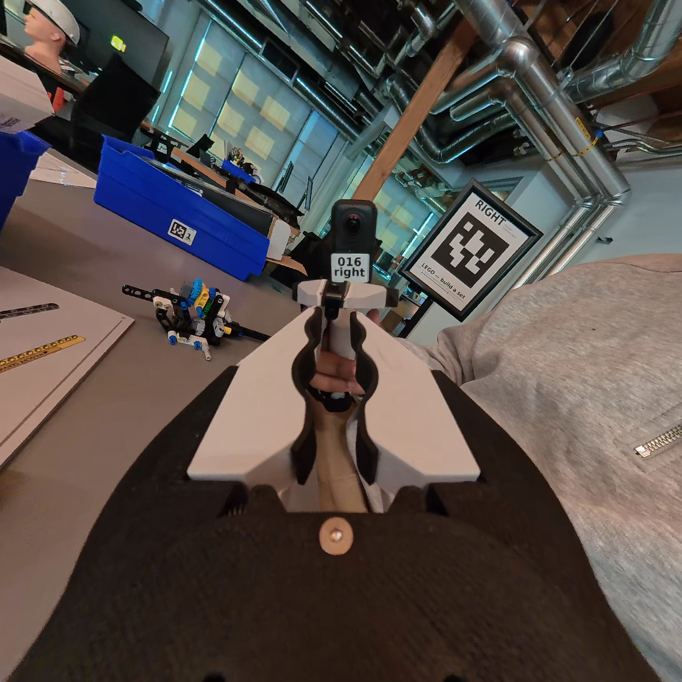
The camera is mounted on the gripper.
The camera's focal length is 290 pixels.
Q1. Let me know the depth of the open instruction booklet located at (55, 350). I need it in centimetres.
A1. 20.1 cm

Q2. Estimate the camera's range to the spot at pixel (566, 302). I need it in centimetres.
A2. 33.1 cm

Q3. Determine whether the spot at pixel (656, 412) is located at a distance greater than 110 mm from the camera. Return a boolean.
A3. true

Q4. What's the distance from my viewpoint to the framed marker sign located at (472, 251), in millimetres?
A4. 812 mm

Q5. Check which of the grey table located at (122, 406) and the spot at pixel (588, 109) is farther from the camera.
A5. the spot at pixel (588, 109)

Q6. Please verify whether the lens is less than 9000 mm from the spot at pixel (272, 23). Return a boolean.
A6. true

